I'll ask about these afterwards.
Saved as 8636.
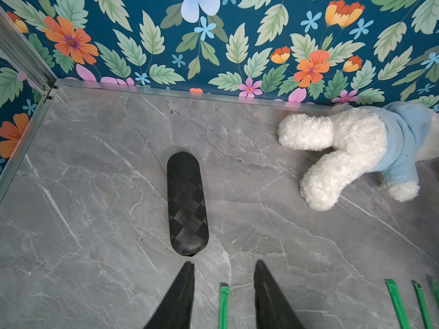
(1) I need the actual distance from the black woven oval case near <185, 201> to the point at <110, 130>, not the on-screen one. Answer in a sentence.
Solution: The segment joining the black woven oval case near <185, 201> and the point at <110, 130> has a length of 8.7 inches.
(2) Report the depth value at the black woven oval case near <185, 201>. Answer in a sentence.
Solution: The distance between the lens and the black woven oval case near <185, 201> is 11.7 inches.
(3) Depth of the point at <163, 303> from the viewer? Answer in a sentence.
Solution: The image puts the point at <163, 303> at a depth of 2.7 inches.
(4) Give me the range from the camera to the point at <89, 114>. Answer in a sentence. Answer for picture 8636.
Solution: Seen from the camera, the point at <89, 114> lies at a depth of 15.6 inches.
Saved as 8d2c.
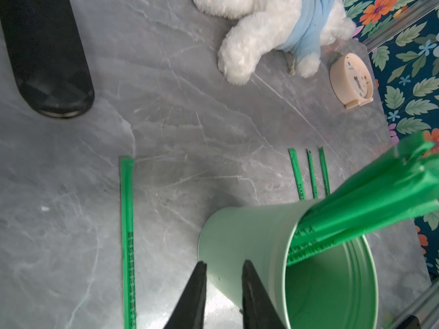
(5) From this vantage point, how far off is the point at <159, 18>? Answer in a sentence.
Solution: The distance between the lens and the point at <159, 18> is 11.5 inches.
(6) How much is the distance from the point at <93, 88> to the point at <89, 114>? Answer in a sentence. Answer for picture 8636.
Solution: Going straight from the point at <93, 88> to the point at <89, 114> covers 2.8 inches.
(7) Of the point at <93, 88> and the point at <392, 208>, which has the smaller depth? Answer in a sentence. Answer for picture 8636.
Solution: Between the point at <93, 88> and the point at <392, 208>, the one more in the foreground is the point at <392, 208>.
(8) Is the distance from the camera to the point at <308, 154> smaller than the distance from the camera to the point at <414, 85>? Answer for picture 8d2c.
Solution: Yes
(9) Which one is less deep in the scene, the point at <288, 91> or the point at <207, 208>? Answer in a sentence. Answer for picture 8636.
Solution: Looking at the point at <288, 91> and the point at <207, 208>, what sits nearer the lens is the point at <207, 208>.
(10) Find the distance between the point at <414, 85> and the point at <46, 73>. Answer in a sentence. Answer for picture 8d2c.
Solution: A string stretched from the point at <414, 85> to the point at <46, 73> would measure 34.1 inches.
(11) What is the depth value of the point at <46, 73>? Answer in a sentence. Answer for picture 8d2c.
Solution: The point at <46, 73> has a depth from the camera of 7.3 inches.
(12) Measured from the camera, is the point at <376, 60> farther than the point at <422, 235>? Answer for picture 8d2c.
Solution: Yes
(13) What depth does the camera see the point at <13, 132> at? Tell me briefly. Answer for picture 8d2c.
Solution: The point at <13, 132> sits 7.6 inches from the camera.
